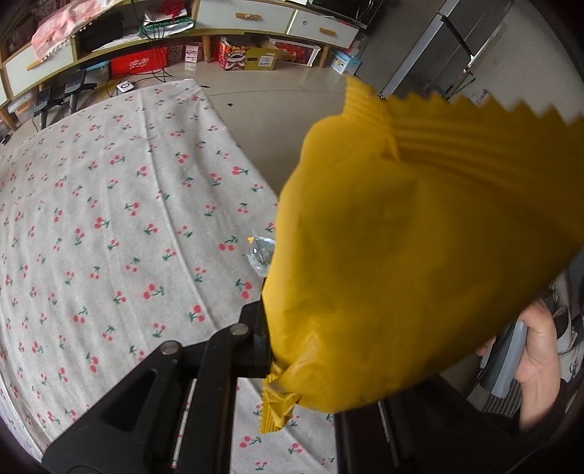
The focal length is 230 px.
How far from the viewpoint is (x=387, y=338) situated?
0.043 meters

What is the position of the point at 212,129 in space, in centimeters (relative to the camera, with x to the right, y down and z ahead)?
(-8.7, -12.5, 25.3)

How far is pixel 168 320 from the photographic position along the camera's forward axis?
0.491 feet

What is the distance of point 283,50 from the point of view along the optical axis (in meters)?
0.971

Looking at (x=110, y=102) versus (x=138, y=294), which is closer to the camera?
(x=138, y=294)

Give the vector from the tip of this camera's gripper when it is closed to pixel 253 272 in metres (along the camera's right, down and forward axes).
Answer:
(-0.025, 0.003, 0.061)

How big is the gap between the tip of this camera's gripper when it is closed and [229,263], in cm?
7.2

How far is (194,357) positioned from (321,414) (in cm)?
15.8

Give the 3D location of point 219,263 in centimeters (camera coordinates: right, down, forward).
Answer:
(-5.4, 2.9, 18.3)

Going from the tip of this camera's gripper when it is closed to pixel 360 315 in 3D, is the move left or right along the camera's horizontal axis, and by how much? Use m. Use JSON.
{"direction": "right", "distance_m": 0.018}

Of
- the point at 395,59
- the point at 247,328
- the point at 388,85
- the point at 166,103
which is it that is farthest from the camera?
the point at 388,85

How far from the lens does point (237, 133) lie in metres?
0.682

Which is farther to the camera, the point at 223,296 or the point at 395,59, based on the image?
the point at 395,59

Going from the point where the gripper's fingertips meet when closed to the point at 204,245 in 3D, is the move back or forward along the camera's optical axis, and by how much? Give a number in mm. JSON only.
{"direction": "forward", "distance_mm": 55}

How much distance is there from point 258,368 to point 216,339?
0.018m

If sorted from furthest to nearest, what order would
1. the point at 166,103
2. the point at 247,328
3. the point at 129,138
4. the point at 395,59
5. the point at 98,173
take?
the point at 395,59 > the point at 166,103 > the point at 129,138 > the point at 98,173 > the point at 247,328

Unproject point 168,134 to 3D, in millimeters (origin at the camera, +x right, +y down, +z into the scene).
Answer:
(-134, -111, 221)

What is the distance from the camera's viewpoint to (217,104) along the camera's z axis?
28.59 inches

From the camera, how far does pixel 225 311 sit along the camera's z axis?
16.7 cm

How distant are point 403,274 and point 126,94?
0.376 m

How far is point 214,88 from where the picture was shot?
767mm

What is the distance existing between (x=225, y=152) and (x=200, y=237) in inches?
4.35

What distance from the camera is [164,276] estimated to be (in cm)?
16.3

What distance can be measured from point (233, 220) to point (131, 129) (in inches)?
7.05

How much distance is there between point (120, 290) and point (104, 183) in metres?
0.114

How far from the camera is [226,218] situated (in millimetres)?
205

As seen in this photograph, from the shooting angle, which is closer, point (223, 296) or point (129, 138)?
point (223, 296)
